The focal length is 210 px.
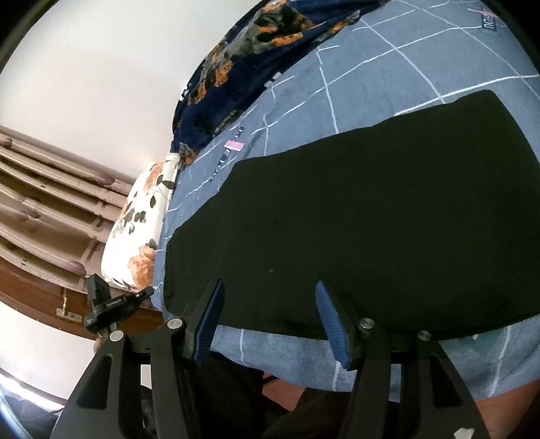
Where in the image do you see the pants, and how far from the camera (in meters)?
(354,220), 0.149 meters

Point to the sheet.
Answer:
(388, 61)

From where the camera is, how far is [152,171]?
83.4cm

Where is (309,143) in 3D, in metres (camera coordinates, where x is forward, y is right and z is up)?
(0.213, 0.045, 0.095)

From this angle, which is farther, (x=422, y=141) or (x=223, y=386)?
(x=223, y=386)

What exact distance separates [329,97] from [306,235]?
0.195 meters

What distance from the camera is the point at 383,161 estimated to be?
0.463 ft

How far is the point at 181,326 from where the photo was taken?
0.242 feet

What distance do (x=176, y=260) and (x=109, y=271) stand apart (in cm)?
61.9

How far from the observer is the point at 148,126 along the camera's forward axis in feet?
2.323

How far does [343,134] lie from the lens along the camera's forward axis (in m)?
0.180

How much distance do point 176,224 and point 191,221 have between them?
0.206 meters

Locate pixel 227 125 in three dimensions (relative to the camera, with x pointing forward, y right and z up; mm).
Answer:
(494, -107, 274)

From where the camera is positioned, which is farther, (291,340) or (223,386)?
(223,386)

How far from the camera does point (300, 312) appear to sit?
0.531 feet

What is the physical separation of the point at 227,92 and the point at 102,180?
0.989 m

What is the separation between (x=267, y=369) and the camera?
0.577 feet

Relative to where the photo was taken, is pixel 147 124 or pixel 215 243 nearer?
pixel 215 243

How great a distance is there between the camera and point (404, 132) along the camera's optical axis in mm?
130
